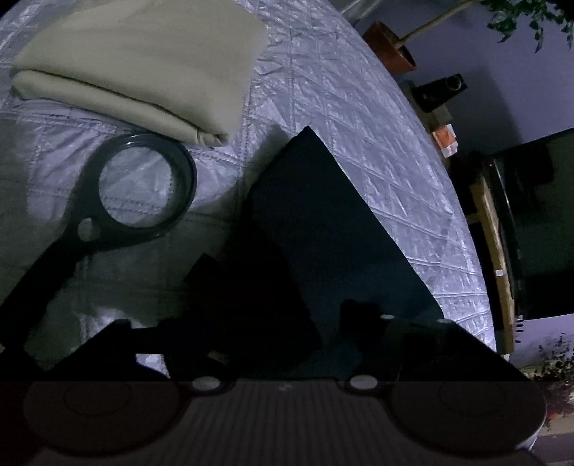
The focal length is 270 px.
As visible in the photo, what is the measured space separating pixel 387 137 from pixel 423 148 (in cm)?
13.6

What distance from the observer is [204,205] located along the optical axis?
0.153 meters

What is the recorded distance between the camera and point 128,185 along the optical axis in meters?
0.125

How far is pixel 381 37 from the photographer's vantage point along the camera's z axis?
26.39 inches

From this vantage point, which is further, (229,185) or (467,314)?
(467,314)

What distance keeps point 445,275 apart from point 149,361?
0.396m

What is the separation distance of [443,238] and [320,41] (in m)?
0.353

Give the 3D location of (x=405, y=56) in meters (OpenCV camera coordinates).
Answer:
(0.465, -0.730, 0.770)

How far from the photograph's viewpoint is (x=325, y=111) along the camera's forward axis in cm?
25.1

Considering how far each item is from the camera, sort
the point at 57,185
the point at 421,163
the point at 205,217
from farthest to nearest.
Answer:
the point at 421,163, the point at 205,217, the point at 57,185

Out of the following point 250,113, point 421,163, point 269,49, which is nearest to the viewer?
point 250,113

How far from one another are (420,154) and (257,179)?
1.134 feet

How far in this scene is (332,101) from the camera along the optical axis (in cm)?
26.5

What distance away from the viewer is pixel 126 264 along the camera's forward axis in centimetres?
11.8

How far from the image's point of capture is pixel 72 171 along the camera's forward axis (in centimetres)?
10.4

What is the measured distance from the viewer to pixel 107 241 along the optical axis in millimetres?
112

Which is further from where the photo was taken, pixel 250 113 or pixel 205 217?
pixel 250 113

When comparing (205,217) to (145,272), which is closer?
(145,272)

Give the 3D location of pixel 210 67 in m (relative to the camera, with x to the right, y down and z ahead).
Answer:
(-0.044, -0.105, 0.129)

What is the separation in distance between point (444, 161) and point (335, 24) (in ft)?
2.551

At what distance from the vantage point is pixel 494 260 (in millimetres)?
879

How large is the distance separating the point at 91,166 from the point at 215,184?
77 millimetres

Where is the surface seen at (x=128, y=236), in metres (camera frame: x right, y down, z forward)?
(-0.077, -0.004, 0.117)
